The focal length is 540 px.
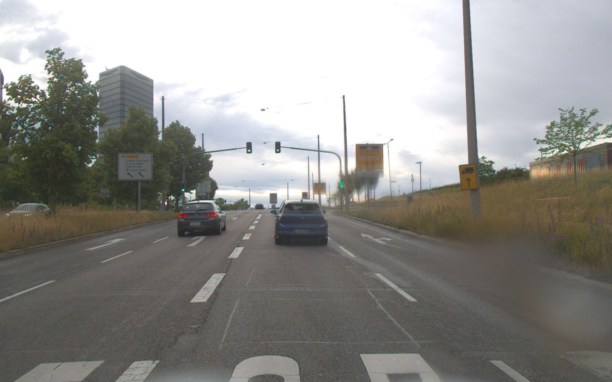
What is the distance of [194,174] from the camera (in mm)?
59533

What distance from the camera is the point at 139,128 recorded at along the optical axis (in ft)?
140

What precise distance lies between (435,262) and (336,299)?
5113mm

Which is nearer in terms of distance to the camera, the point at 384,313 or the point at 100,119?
the point at 384,313

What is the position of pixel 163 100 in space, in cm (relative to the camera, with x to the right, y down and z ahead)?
(-1508, -914, 5753)

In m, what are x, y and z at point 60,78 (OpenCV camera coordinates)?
(-11.71, -5.14, 26.06)

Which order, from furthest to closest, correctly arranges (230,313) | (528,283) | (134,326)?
(528,283) → (230,313) → (134,326)

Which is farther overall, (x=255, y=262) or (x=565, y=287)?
(x=255, y=262)

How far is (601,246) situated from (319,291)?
5.63 meters

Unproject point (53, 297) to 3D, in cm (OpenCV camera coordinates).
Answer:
(-416, 168, 900)

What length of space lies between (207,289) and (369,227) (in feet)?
59.1

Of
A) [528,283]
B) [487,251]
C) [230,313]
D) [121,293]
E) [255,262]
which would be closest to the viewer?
[230,313]

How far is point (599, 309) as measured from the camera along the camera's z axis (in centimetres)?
746

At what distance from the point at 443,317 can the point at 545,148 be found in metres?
24.9

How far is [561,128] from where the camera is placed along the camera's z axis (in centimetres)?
2896

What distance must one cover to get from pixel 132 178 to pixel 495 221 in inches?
1093

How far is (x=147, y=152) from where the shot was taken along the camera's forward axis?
137 feet

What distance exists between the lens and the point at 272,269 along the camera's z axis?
1180 centimetres

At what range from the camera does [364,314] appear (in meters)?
7.22

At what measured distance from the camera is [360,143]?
3924cm

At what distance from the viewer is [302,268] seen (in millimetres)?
11799

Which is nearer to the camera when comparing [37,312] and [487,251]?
[37,312]

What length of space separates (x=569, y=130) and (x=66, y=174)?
2588 cm
